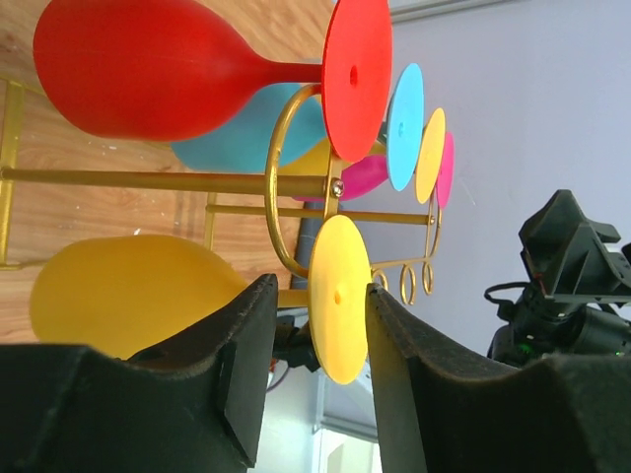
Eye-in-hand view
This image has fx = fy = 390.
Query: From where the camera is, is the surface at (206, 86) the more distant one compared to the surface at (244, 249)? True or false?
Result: false
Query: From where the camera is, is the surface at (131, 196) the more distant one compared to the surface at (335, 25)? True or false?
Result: true
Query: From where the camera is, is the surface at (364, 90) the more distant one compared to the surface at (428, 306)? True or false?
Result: false
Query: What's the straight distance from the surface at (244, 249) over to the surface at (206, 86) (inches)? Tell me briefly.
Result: I'd say 18.9 in.
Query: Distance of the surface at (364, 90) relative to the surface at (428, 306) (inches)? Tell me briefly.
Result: 30.5 in
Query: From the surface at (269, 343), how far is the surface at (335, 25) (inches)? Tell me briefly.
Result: My estimate is 4.5 in.
